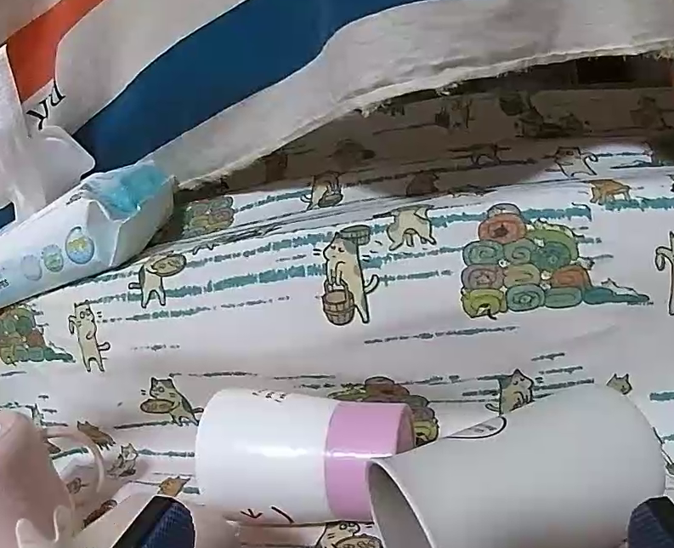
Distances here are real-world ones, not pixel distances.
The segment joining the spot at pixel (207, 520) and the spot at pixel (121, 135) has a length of 32 cm.
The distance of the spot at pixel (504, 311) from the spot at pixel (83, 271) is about 28 cm.
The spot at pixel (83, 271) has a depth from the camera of 35 cm.
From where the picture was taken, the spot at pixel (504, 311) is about 28 cm away.
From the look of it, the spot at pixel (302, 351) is 31 cm from the camera.
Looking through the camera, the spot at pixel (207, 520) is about 20 cm away.
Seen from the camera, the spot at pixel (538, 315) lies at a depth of 28 cm.
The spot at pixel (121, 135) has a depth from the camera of 40 cm.
